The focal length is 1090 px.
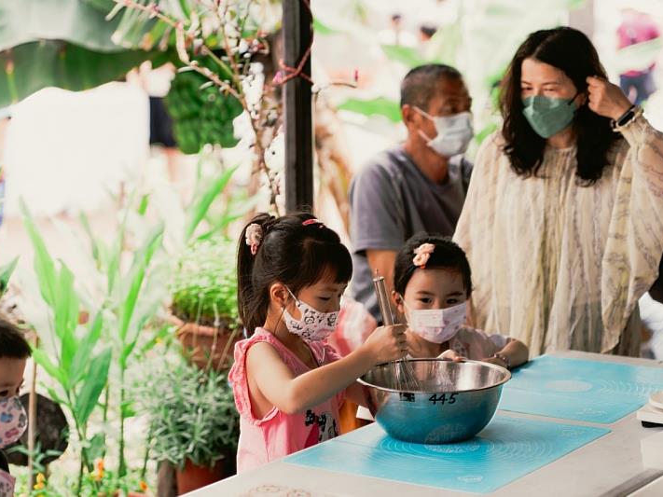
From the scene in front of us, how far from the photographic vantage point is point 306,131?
3.40 m

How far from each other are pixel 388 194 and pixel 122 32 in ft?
3.36

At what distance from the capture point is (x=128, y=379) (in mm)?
3662

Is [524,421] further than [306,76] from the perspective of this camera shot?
No

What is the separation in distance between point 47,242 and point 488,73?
2820 millimetres

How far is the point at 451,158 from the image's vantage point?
149 inches

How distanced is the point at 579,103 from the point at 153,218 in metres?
1.54

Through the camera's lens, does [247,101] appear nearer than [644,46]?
Yes

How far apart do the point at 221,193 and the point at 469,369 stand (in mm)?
2203

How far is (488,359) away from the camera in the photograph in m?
2.60

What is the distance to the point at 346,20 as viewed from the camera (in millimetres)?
5250

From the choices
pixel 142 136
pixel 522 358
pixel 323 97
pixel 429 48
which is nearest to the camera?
pixel 522 358

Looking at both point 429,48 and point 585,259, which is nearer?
point 585,259

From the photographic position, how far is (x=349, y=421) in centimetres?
349

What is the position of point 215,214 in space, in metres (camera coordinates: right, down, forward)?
(-0.44, -0.13, 4.11)

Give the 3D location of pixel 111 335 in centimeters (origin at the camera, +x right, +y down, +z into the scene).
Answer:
(-70, 28, 348)

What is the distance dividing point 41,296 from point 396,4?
9.45 ft

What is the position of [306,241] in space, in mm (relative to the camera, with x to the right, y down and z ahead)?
(-52, -14, 2257)

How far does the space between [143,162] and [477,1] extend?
2380 mm

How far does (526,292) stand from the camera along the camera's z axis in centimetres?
303

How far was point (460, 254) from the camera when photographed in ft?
8.80

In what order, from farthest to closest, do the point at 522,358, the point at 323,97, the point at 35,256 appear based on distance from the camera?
the point at 323,97, the point at 35,256, the point at 522,358

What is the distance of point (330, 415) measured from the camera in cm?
230
